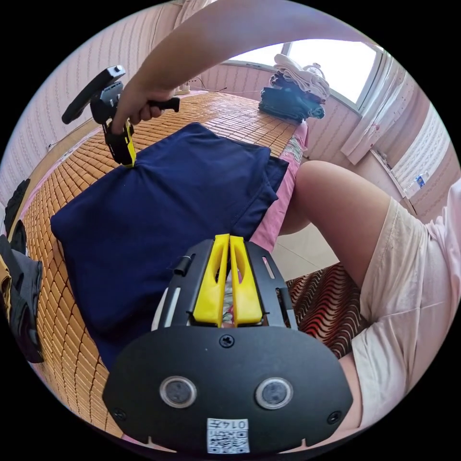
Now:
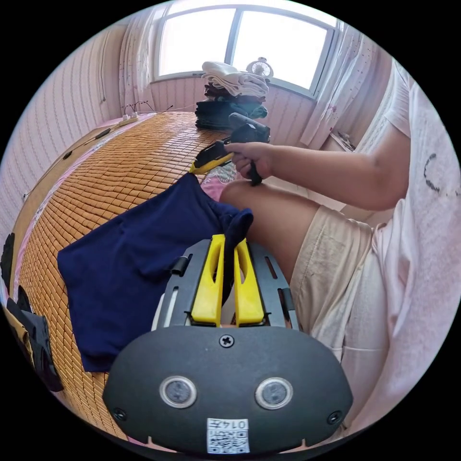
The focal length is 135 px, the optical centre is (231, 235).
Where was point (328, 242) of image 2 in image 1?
[401, 223]
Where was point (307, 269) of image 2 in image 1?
[388, 243]
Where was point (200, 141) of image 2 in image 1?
[265, 121]
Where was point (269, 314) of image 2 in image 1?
on the gripper
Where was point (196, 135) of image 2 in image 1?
[260, 116]
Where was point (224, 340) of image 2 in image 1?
on the gripper
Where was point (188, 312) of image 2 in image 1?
on the gripper
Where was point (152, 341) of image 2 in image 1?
on the gripper
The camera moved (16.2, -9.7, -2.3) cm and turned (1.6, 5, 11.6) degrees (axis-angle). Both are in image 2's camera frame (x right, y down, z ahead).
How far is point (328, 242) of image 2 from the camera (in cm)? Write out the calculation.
In image 1: (401, 223)
Lens distortion: too large to triangulate
Depth by eye ≈ 19.1 cm
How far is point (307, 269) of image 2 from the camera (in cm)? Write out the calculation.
In image 1: (388, 243)
Lens distortion: too large to triangulate
Depth by eye ≈ 20.1 cm
